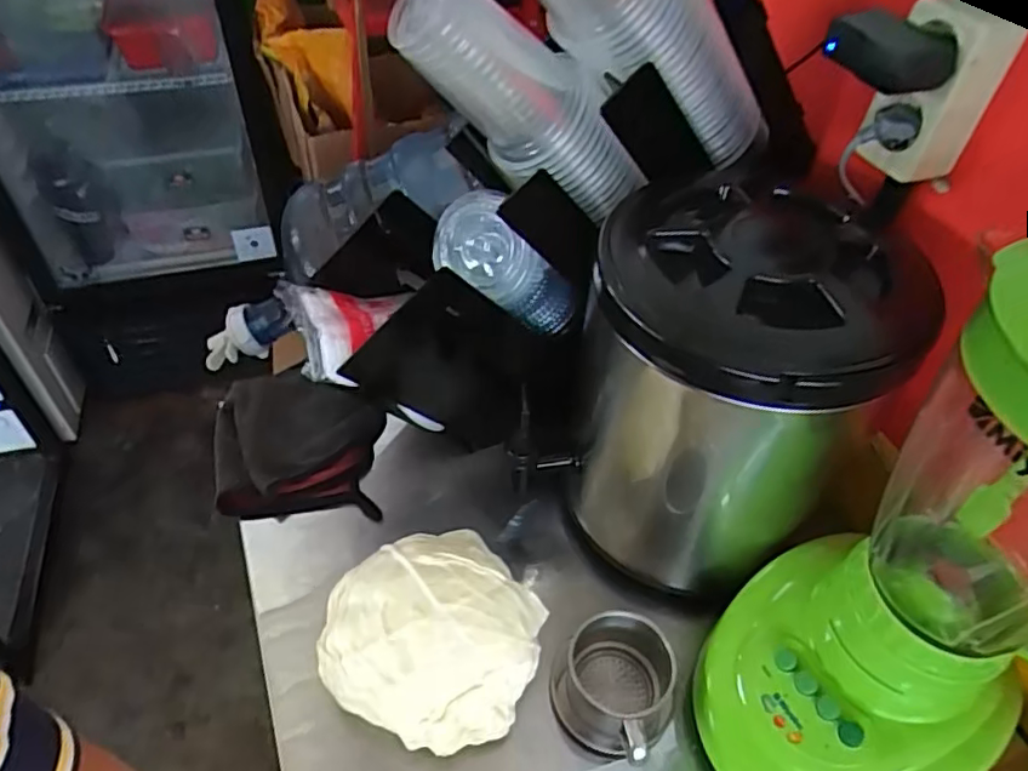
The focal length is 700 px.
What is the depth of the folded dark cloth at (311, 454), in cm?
67.0
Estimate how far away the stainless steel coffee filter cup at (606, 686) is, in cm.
51.3
